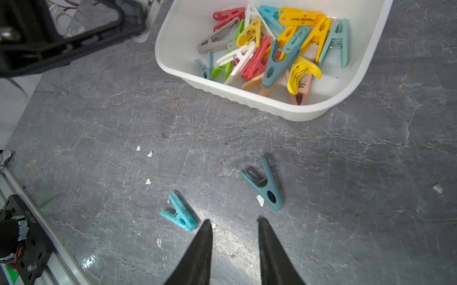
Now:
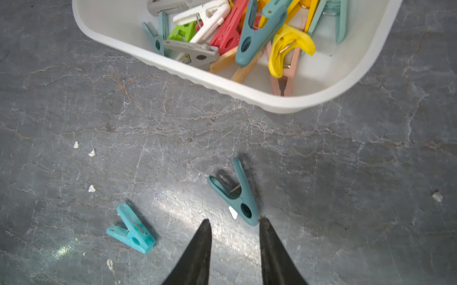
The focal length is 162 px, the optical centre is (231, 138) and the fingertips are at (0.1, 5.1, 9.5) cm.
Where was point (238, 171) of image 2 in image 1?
[265, 165]
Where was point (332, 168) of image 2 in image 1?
[342, 164]
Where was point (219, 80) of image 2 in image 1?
[248, 94]
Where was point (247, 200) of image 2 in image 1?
[272, 188]
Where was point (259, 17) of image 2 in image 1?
[279, 53]
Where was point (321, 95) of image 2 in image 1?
[327, 102]
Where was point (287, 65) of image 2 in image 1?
[302, 85]
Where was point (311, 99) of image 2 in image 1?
[319, 105]
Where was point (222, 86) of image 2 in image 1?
[250, 98]
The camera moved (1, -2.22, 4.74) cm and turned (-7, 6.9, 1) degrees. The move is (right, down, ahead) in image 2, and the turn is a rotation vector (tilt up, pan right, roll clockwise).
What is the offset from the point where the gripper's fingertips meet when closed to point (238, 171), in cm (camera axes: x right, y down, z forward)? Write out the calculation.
In image 1: (265, 165)
Lens distortion: small
With the camera's turn undone = (265, 165) rotated by (7, -6.9, -1) degrees = (245, 144)
Parallax in y = 144 - 171 = -27 px
Pixels from centre = 144 - 138 = 6 px
Depth = (focal length * move down - pixels from centre * move ahead) / parallax = (162 * (-2.22) - 6 * 4.74) / (-27) = (-359.64 - 28.44) / (-27) = -388.08 / (-27) = 14.4 cm
Right of the camera ≈ 0.7 cm
Down from the camera ≈ 2.8 cm
From the fingertips = (right, down, depth) - fingertips = (0.7, 2.8, 14.4) - (0.1, 5.1, 9.5) = (0.6, -2.3, 4.9) cm
Is that point where the fingertips would close? no
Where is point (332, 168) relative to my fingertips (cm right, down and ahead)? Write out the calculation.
In image 1: (342, 164)
Lens distortion: small
With the camera's turn undone = (342, 164) rotated by (7, -6.9, -1) degrees = (315, 141)
Parallax in y = 141 - 168 = -27 px
Pixels from centre = 141 - 138 = 3 px
Depth = (focal length * move down - pixels from centre * move ahead) / parallax = (162 * (-2.22) - 3 * 4.74) / (-27) = (-359.64 - 14.22) / (-27) = -373.86 / (-27) = 13.8 cm
Right of the camera ≈ 8.6 cm
Down from the camera ≈ 2.4 cm
From the fingertips = (right, down, depth) - fingertips = (8.6, 2.4, 13.8) - (0.1, 5.1, 9.5) = (8.5, -2.7, 4.3) cm
Is that point where the fingertips would close? no
